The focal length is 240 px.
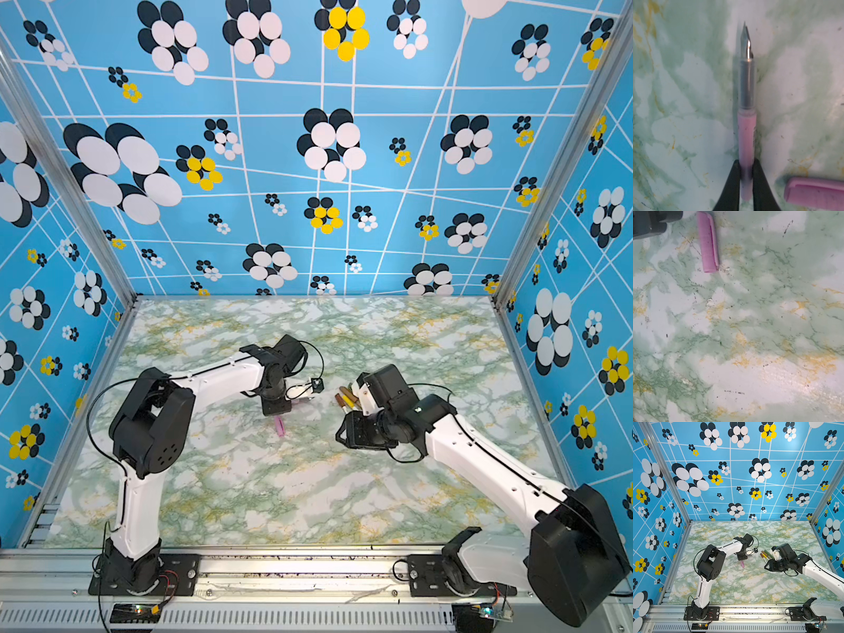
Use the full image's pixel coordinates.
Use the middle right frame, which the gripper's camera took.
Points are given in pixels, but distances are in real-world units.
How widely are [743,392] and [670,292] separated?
0.148 meters

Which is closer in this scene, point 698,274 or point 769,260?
point 769,260

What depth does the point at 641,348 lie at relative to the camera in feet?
1.169

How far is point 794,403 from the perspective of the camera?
0.208 m

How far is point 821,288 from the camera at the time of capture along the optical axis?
0.607 ft

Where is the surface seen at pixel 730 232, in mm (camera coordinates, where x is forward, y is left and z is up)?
(238, 5, 77)

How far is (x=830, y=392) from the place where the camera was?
7.34 inches

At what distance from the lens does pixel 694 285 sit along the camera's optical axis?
277mm

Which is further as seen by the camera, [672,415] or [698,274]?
[672,415]

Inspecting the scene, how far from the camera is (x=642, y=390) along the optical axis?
1.193ft

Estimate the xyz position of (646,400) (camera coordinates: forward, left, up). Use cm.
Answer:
(36.0, 13.1, -11.7)

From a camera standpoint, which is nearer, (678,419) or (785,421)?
(785,421)

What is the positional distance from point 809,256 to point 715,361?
0.146 m

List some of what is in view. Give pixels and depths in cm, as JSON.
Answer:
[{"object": "pink cap", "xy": [708, 242], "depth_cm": 24.5}]

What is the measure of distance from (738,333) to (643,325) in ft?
0.553

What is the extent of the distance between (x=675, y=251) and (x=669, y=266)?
0.75 inches

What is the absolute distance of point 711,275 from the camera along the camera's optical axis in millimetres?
259

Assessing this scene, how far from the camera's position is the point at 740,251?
0.232m
